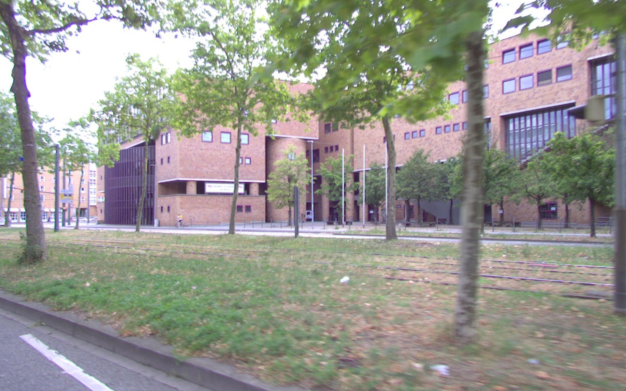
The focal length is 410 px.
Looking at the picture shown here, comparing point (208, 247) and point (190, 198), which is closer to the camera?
point (208, 247)

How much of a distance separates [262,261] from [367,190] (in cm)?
3370

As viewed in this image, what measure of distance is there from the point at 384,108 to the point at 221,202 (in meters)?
52.0

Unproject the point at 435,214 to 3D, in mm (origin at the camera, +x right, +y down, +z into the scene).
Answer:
(15070, 2342, 50477)

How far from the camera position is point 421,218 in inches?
1624

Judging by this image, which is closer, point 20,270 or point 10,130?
point 20,270

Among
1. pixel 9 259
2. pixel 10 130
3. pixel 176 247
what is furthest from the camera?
pixel 10 130

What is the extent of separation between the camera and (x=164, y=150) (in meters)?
56.3

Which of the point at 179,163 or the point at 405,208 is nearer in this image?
the point at 179,163

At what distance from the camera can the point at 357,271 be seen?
31.2 feet

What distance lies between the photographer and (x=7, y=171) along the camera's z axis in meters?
43.3

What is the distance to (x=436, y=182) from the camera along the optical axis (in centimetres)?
4480

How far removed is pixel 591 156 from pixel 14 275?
83.6 feet

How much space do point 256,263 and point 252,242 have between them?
8.90m

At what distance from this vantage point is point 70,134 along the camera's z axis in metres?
35.9

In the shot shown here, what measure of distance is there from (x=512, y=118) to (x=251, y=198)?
1362 inches

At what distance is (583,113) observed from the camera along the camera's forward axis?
520 cm

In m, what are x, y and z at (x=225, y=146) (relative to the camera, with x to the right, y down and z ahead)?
(-12.00, -6.52, 55.92)

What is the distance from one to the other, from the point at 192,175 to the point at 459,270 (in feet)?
159

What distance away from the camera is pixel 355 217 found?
73.2 meters

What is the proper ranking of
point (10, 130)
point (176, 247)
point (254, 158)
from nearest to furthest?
point (176, 247), point (10, 130), point (254, 158)

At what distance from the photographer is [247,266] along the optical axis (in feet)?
32.7

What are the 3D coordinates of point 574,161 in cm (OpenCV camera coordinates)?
(1505, -191, 2393)
